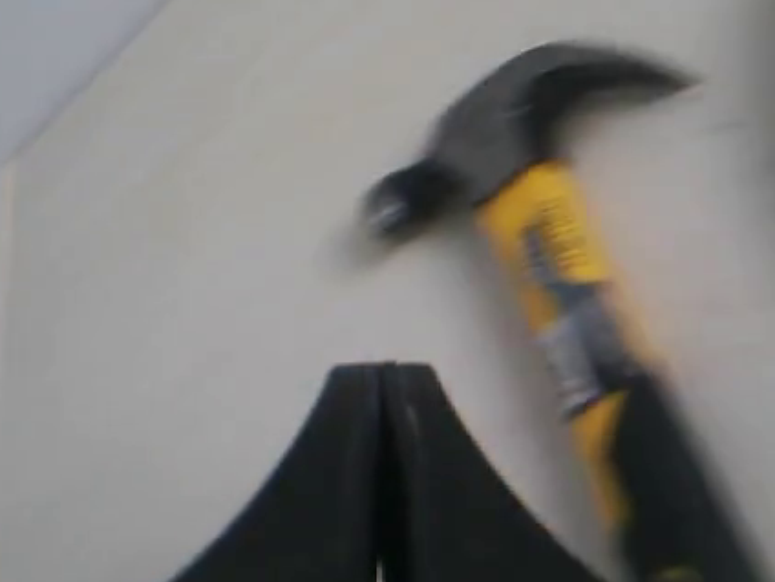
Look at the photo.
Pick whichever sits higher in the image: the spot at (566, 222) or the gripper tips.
In the image, the spot at (566, 222) appears higher than the gripper tips.
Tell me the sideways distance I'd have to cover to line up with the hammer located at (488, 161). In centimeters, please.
Close to 3.1 cm right.
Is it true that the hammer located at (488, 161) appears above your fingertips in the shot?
Yes.
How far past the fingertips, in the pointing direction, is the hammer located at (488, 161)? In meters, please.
About 0.154 m, forward only.
